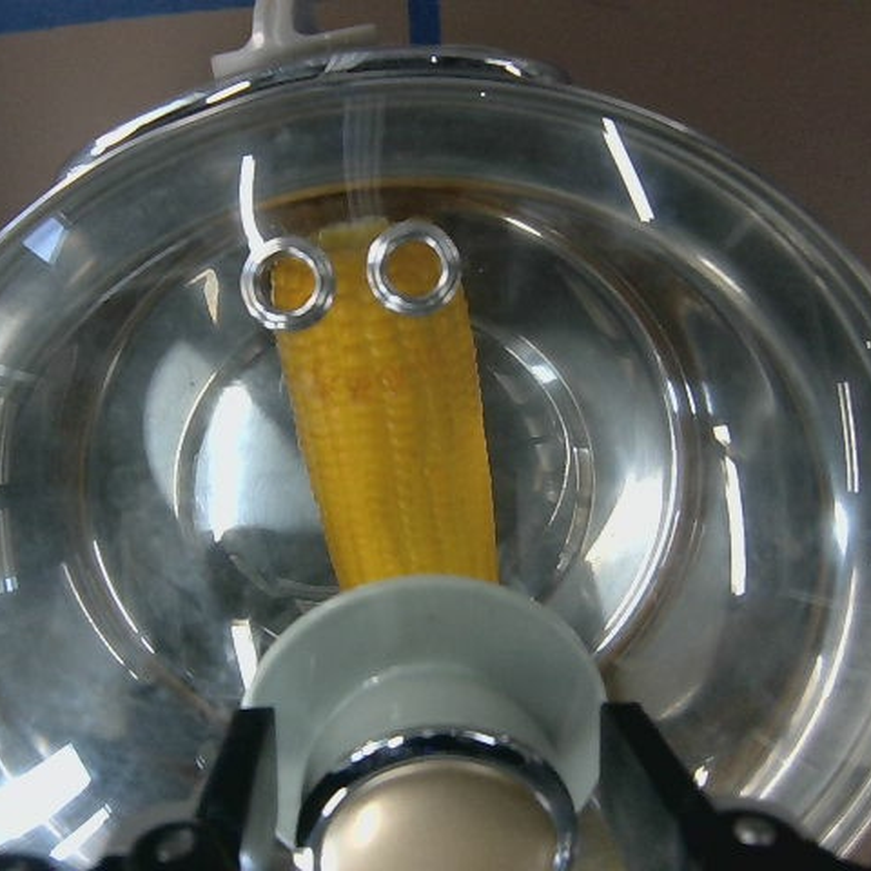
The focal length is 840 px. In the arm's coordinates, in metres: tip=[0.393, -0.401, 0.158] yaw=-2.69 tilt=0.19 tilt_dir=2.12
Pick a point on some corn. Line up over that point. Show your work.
Corn: at (381, 381)
Going straight down, the gripper lands at: (436, 745)
Error right in the image ~ -0.007 m
Error up in the image ~ 0.056 m
Image right, in the arm's axes = (cos(yaw), sin(yaw)) = (cos(-2.69), sin(-2.69)) = (-0.900, -0.436)
Image up, in the arm's axes = (-sin(yaw), cos(yaw)) = (0.436, -0.900)
Move = error right * image right + error up * image up = -0.007 * (-0.900, -0.436) + 0.056 * (0.436, -0.900) = (0.031, -0.047) m
Target = tip + move = (0.393, -0.401) + (0.031, -0.047) = (0.424, -0.448) m
Distance to move = sqrt(0.031**2 + (-0.047)**2) = 0.056 m
Lined up before moving (within 0.02 m)? 0.056 >= 0.02, so no
